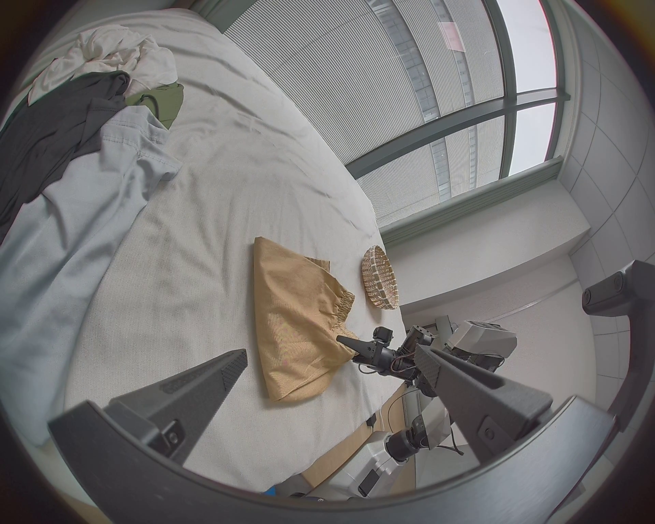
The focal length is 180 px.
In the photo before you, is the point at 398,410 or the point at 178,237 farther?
the point at 398,410

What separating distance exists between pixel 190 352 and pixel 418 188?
189.5 cm

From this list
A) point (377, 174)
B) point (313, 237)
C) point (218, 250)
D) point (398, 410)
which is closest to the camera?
point (218, 250)

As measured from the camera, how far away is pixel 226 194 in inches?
10.65

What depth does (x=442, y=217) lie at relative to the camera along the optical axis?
173.2 cm

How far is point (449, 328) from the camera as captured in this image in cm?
179.9

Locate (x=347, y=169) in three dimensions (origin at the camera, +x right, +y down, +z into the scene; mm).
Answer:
(181, -795, 1408)

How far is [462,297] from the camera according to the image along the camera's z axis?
1912 millimetres

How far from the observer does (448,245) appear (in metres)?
1.783

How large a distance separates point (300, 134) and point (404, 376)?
3.029 feet

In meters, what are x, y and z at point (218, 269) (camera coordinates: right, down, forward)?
(-0.152, 0.011, 0.226)

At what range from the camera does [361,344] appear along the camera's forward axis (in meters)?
0.321

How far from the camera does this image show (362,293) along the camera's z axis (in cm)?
62.1

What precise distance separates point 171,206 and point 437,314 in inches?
104.97

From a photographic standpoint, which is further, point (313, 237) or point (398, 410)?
point (398, 410)

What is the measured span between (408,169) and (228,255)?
1604 mm

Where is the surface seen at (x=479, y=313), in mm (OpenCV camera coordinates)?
(2003, 676, 1813)

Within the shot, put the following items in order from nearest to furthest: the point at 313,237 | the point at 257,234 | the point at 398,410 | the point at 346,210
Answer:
the point at 257,234
the point at 313,237
the point at 346,210
the point at 398,410

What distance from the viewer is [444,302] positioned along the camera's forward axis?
78.75 inches

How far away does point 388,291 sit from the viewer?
802 mm

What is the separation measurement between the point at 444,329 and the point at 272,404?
230.3cm

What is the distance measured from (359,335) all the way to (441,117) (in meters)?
1.670
